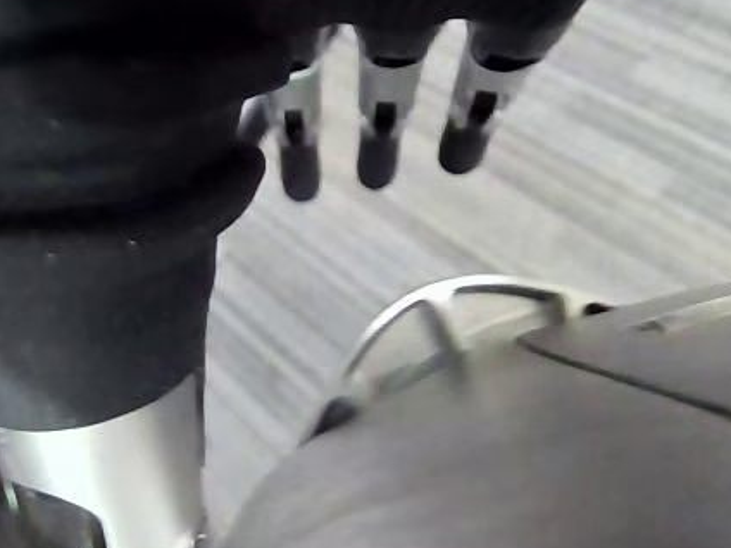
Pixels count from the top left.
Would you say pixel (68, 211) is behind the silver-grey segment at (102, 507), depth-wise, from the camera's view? No
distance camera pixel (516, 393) 0.142 m
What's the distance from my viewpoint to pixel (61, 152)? 0.045 m
